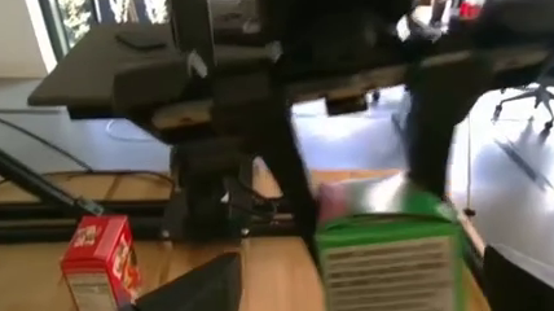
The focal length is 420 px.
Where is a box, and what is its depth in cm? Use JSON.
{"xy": [390, 231], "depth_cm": 12.8}
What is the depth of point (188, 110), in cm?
17.3
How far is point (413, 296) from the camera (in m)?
0.129
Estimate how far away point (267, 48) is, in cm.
17.5
